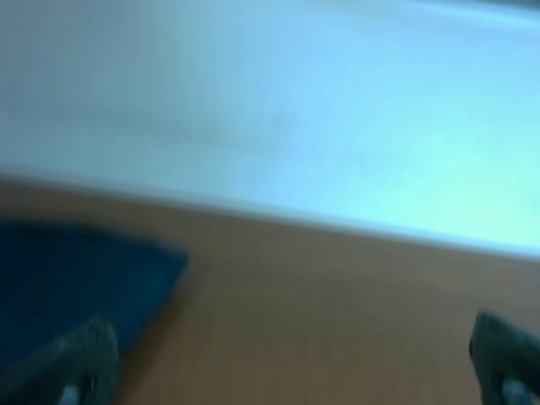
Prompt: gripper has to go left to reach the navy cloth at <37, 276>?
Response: Yes.

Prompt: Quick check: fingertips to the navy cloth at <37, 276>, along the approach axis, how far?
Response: 246 mm.

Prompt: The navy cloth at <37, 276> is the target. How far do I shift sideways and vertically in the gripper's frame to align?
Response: Left: 281 mm and down: 172 mm.

